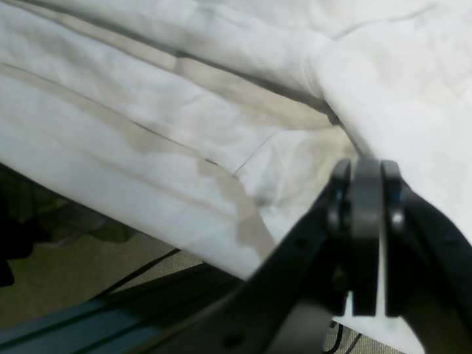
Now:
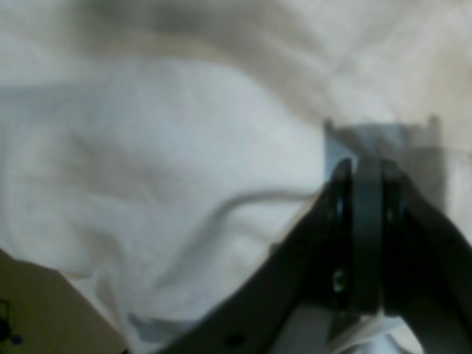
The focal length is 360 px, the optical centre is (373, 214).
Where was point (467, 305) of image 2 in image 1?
on the gripper
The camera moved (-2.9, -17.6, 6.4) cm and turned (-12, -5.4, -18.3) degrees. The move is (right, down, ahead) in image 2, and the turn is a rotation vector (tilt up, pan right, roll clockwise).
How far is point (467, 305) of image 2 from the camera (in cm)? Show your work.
Match in image 1: it moves with the camera, so can't triangulate
Depth ≈ 6.6 cm
